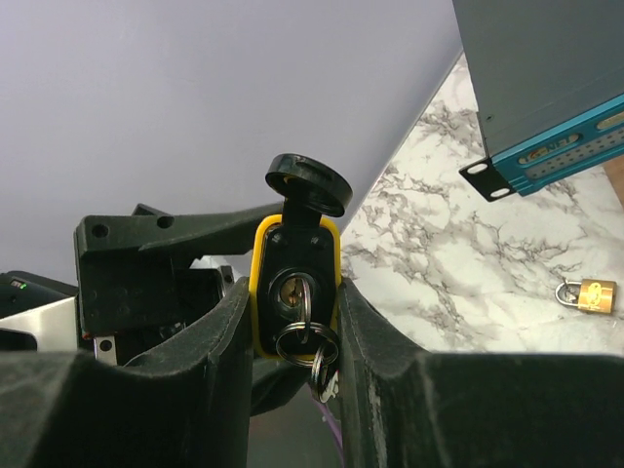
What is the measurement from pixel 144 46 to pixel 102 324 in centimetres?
53.3

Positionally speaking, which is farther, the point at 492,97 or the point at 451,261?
the point at 451,261

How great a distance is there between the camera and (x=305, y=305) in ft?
0.419

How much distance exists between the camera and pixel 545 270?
0.476m

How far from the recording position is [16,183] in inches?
22.65

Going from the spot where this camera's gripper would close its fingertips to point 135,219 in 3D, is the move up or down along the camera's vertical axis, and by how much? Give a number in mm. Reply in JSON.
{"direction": "up", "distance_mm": 28}

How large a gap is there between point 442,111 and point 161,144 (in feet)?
1.700

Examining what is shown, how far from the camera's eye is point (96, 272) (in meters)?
0.200

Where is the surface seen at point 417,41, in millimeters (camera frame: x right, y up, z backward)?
(208, 393, -767)

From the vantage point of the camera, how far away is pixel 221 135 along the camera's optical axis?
2.219 feet

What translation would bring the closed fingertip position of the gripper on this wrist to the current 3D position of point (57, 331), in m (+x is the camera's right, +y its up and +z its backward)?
(-0.125, -0.029, -0.044)

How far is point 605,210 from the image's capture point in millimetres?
452

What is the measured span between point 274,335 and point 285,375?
0.088 metres

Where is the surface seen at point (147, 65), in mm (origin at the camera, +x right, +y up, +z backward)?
(-259, 264, -588)

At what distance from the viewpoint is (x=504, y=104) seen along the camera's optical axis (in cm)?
23.1

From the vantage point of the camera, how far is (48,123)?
0.564 meters

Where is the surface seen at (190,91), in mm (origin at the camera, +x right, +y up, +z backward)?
(-205, 239, -628)

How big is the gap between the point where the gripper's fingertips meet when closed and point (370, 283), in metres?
0.553

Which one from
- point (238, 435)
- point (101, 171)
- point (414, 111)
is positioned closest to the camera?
point (238, 435)

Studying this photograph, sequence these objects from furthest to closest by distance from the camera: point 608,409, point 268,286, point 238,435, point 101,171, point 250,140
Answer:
point 250,140 > point 101,171 > point 268,286 > point 238,435 > point 608,409

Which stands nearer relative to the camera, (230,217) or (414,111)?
(230,217)

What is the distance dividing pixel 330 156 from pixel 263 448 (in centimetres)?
58.0

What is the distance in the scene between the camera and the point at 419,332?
0.573 meters

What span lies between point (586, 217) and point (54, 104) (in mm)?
745

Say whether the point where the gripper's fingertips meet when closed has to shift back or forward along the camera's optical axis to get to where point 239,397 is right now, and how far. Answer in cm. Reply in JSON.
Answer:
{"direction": "back", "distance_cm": 4.5}

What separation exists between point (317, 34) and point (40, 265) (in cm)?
61.8

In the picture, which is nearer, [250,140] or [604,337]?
[604,337]
